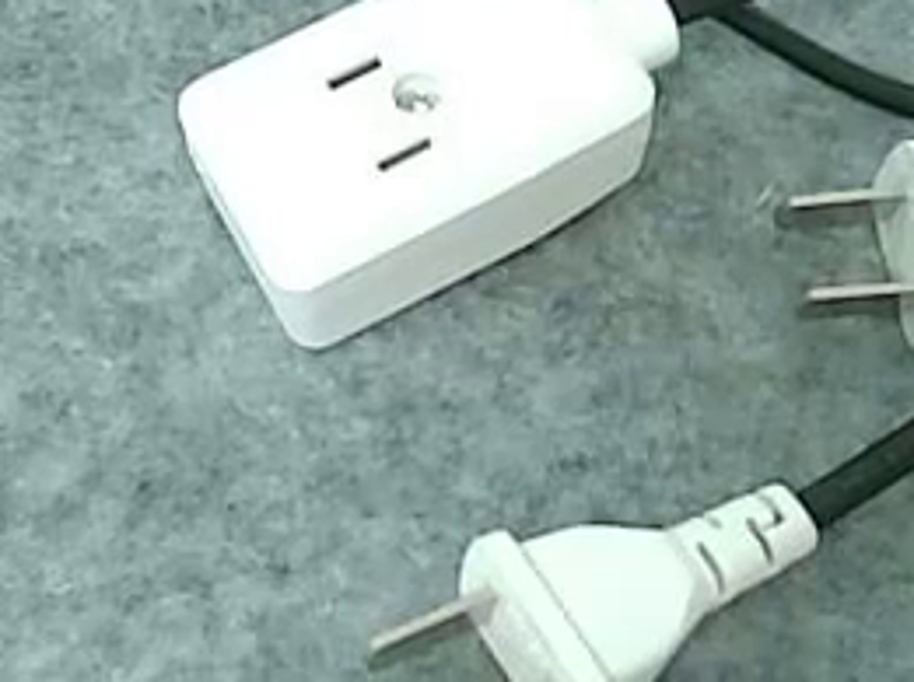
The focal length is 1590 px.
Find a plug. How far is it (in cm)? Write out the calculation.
Location: (586, 610)
Edge pixels: (536, 540), (656, 677)
Apparent size = sqrt((656 - 536)**2 + (677 - 540)**2) = 182 px
Physical size ~ 1.7 cm
Distance = focal length * physical size / apparent size = 1590 * 1.7 / 182 = 14.9 cm
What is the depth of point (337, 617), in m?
0.16
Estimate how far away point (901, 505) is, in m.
0.17
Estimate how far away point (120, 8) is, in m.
0.17
